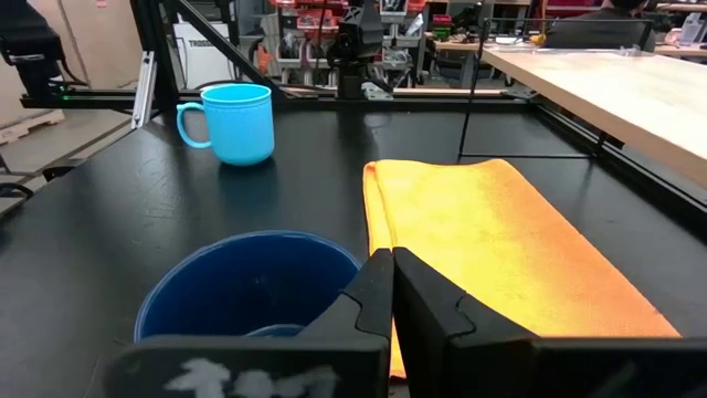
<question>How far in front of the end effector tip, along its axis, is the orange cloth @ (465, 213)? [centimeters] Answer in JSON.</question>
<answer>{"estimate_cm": 25.5}</answer>
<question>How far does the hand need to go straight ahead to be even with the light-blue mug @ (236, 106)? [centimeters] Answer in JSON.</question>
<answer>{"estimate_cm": 34.9}</answer>
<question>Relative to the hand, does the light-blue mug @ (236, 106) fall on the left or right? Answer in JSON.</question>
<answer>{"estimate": "left"}</answer>
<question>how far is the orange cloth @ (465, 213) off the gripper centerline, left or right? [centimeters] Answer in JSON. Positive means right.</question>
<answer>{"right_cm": 10.6}</answer>
